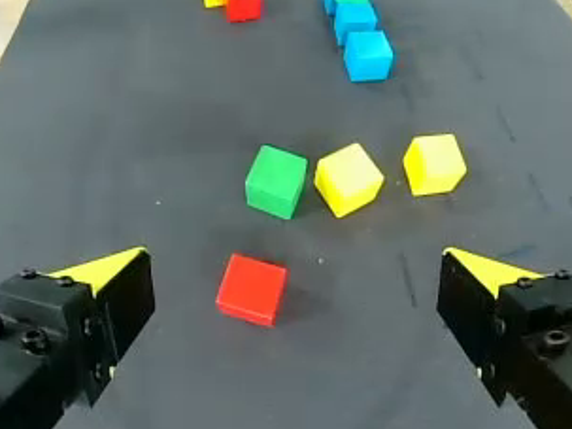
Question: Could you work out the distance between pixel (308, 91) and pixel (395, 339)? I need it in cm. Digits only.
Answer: 19.5

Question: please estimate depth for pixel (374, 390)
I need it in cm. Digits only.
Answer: 21.4

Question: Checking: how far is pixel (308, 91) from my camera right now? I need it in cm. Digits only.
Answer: 30.3

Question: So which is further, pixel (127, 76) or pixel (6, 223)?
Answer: pixel (127, 76)

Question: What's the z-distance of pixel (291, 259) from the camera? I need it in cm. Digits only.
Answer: 24.7

